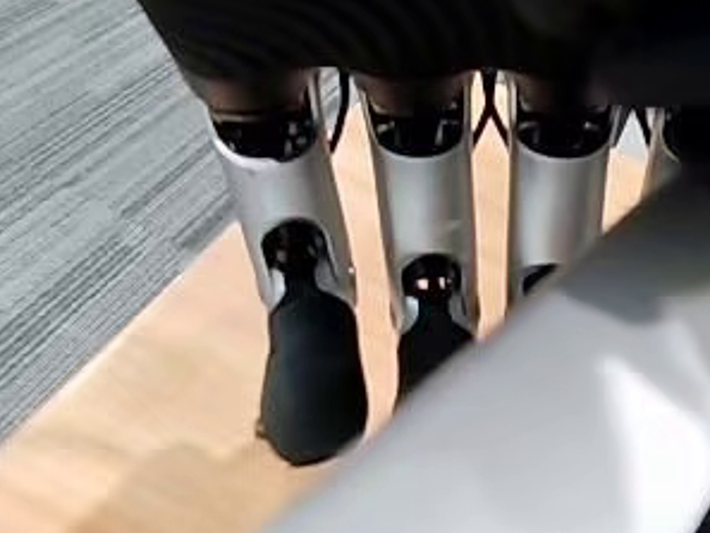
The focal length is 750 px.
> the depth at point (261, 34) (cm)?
Roughly 8.6 centimetres.
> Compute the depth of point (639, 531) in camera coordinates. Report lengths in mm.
Somewhere near 58 millimetres.
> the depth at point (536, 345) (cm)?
About 6.8 centimetres from the camera.
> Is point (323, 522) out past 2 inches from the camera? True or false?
True.
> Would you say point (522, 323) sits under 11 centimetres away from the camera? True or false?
True.
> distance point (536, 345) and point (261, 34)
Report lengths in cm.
Around 4.4 centimetres.
